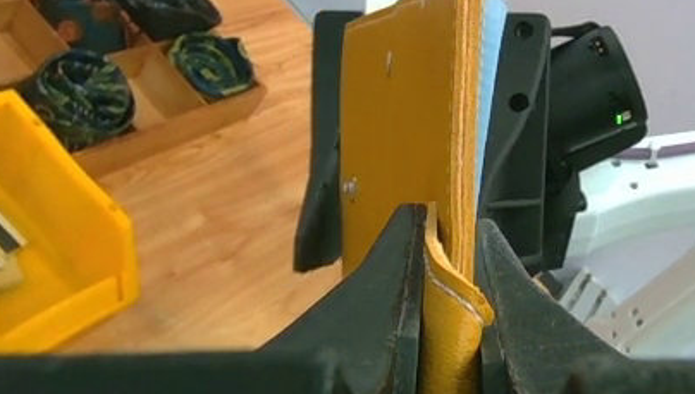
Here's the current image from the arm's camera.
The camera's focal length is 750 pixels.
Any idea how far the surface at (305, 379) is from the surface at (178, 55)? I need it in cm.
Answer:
75.1cm
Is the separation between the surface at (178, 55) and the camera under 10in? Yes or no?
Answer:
no
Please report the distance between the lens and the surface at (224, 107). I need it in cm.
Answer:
77.2cm
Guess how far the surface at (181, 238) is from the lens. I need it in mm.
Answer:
696mm
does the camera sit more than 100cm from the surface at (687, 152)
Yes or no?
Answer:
no
